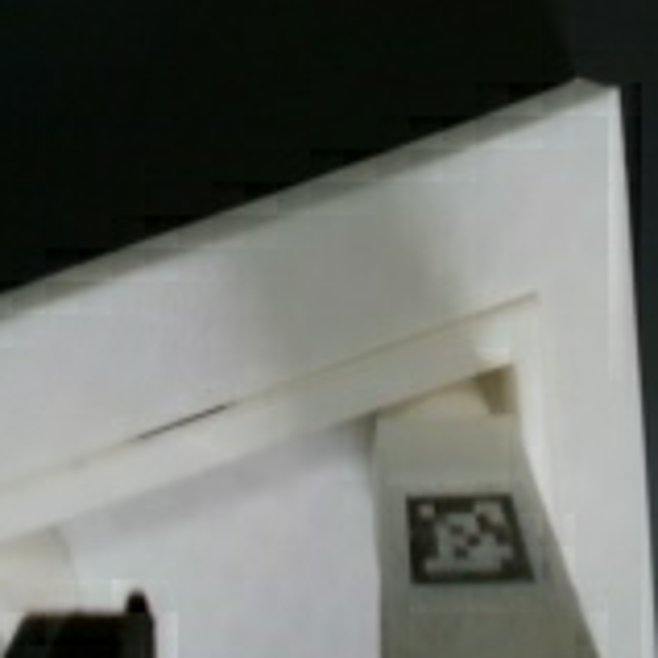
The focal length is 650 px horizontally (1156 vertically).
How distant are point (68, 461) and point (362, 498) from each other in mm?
71

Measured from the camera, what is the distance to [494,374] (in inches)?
5.74

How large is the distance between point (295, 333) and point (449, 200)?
0.121 ft

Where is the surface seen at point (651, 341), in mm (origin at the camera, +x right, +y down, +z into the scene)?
(85, 2, 166)

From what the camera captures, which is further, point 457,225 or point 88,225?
point 88,225

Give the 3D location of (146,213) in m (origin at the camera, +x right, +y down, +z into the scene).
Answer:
(-0.046, -0.017, 0.170)

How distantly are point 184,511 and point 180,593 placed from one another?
1.4 centimetres

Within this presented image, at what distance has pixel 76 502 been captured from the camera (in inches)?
6.00

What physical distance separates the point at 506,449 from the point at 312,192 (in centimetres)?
5.5

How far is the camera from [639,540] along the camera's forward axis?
0.145m

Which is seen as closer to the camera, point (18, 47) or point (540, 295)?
point (540, 295)

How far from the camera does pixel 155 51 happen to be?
16.4 cm

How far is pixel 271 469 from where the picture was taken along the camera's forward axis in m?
0.176

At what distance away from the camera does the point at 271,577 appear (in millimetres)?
180

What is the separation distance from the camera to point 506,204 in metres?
0.136

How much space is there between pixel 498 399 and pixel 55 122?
0.376 feet

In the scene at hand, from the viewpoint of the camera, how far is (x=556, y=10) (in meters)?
0.156

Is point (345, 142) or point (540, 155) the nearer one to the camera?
point (540, 155)

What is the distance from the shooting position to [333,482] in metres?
0.175

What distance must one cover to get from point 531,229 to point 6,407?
0.117 metres

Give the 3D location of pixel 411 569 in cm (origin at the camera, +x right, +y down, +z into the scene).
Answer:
(1.4, 2.3, 10.8)
